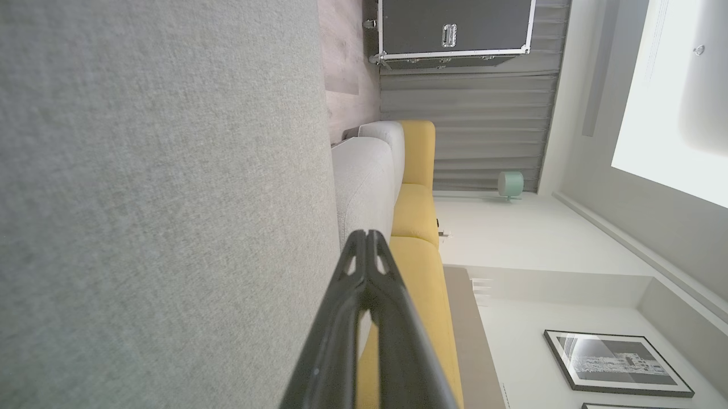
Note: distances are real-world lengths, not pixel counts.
Pixel (633, 193) to pixel (509, 284), how far?
They're about 1.46 m apart.
Which one's further back, pixel (61, 187) or pixel (633, 193)?
The more distant is pixel (633, 193).
Please compare pixel (456, 103) and pixel (281, 322) and say which is nearer to the camera.
Going with pixel (281, 322).
Estimate the camera's range to pixel (198, 183).
The depth is 0.14 m.
Is it more than 2 m from the camera to pixel (509, 212)? Answer yes or no.
Yes.
Is the camera more than 0.83 m away from pixel (509, 284)? Answer yes or no.
Yes.
How long would a straight line from pixel (509, 212) to pixel (61, 187) be?
About 3.25 m.
